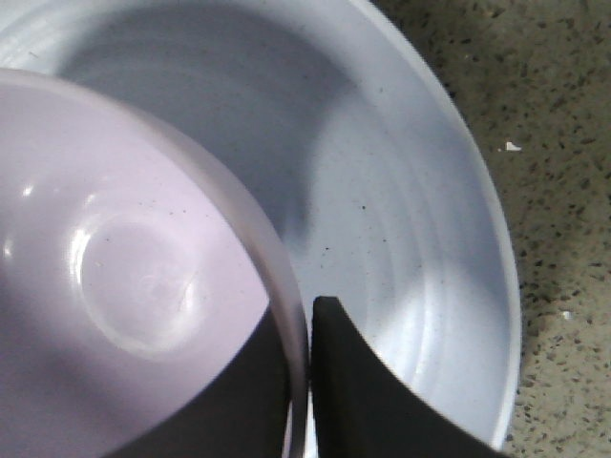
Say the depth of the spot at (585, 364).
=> Close to 0.142m.
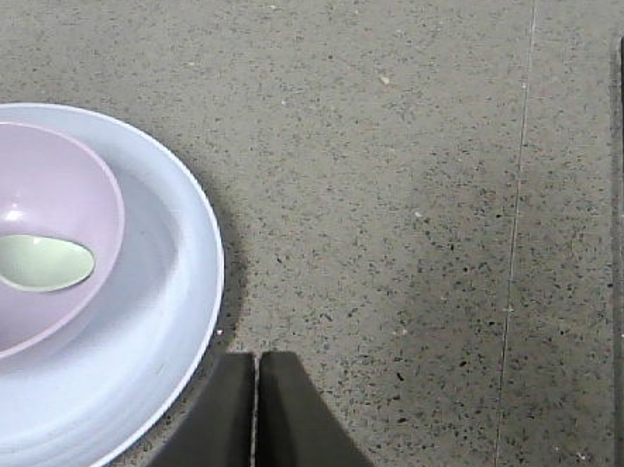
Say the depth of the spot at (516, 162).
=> Close to 0.440m.
